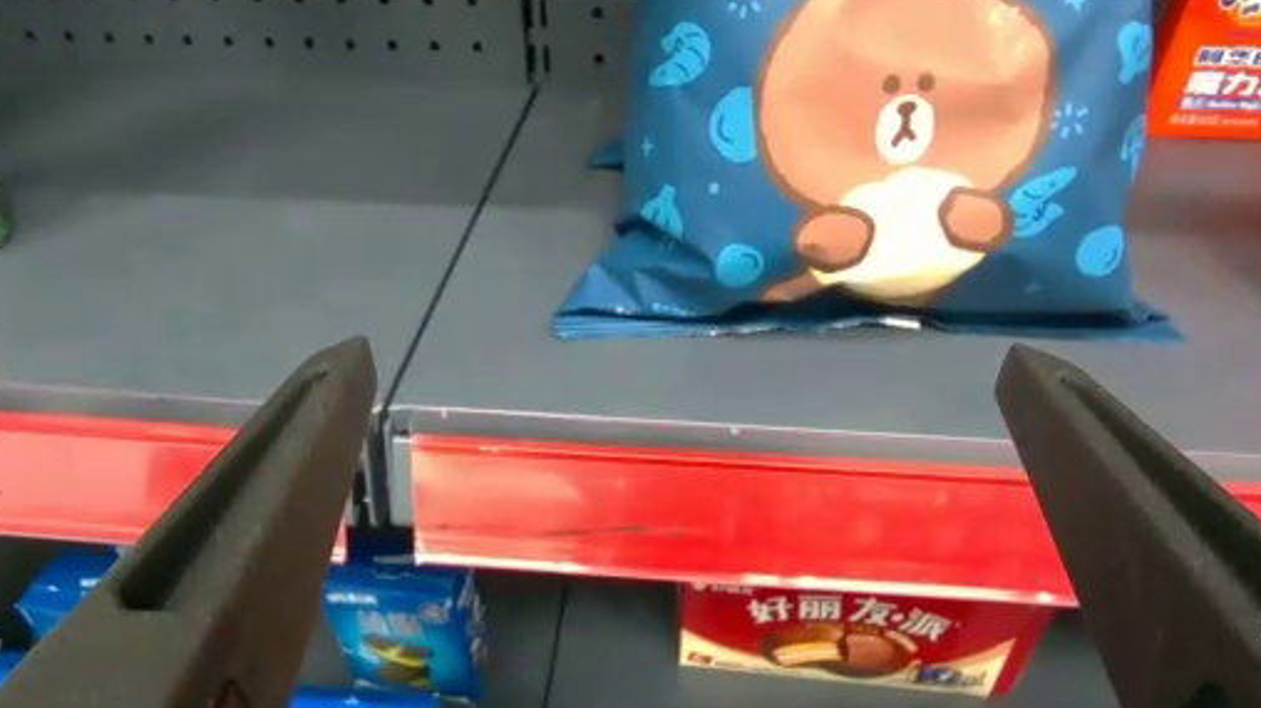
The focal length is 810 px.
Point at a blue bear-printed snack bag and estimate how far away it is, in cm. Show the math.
Position in the image: (882, 145)
Opposite edges: (624, 141), (1143, 141)
Span in the image = 1143 - 624 = 519 px
Real span ≈ 16.3 cm
Depth = focal length * real span / span in the image = 810 * 16.3 / 519 = 25.4 cm
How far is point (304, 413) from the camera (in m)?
0.10
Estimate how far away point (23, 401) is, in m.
0.26
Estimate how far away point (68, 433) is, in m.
0.25
